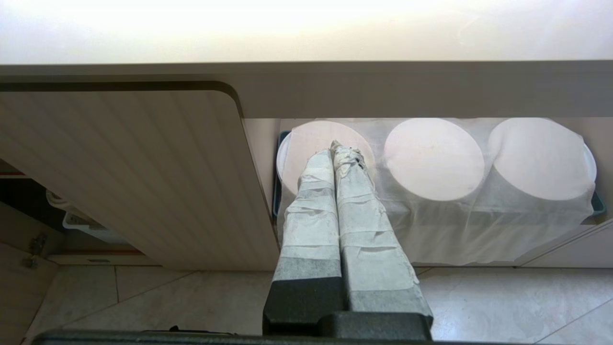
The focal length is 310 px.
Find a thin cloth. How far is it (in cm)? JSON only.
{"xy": [433, 158], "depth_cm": 75.5}
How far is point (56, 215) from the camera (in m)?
1.111
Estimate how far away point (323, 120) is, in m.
0.824
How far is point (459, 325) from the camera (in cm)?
99.1
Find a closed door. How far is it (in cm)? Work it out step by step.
Pixel: (143, 177)
Opposite edges: (29, 177), (258, 181)
Apparent size = √((258 - 29)² + (181 - 177)²) = 229 px
Real size ≈ 39.5 cm
Depth = focal length × real size / apparent size = 310 × 39.5 / 229 = 53.5 cm
